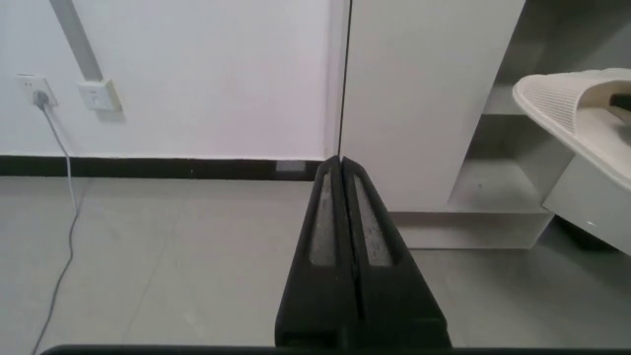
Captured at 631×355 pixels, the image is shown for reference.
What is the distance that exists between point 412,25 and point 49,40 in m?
0.743

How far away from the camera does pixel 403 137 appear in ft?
1.783

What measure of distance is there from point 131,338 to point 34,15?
26.49 inches

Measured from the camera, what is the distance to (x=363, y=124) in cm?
52.5

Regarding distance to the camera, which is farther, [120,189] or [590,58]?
[120,189]

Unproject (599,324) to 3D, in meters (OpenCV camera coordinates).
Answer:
(0.584, 0.293, 0.637)

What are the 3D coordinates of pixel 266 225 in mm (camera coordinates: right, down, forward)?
(-112, 109, 786)

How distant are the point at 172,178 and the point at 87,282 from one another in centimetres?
32.1

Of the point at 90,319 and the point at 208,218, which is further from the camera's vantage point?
the point at 208,218

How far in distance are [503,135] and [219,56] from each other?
0.725m

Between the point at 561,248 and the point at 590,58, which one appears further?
the point at 561,248

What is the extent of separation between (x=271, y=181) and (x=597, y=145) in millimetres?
701

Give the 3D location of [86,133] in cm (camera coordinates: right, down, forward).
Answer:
(-57.6, -12.0, 81.2)

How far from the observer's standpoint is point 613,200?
0.551 meters

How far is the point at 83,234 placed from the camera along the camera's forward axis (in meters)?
0.754

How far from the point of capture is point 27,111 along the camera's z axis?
77.4 centimetres

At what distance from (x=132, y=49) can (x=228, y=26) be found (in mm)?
219

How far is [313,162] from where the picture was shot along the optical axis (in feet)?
2.837

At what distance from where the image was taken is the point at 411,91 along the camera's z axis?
49.1 centimetres

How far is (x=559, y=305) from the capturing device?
26.16 inches

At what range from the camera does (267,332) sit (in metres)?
0.593
